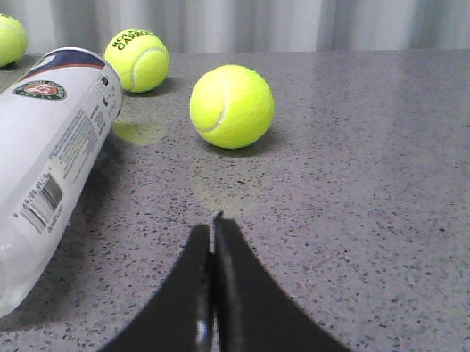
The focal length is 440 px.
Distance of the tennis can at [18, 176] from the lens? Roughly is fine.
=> 196 millimetres
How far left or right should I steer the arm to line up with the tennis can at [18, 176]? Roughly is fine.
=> left by 87 millimetres
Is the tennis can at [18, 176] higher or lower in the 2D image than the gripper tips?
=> higher
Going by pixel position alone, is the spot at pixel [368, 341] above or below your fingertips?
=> below
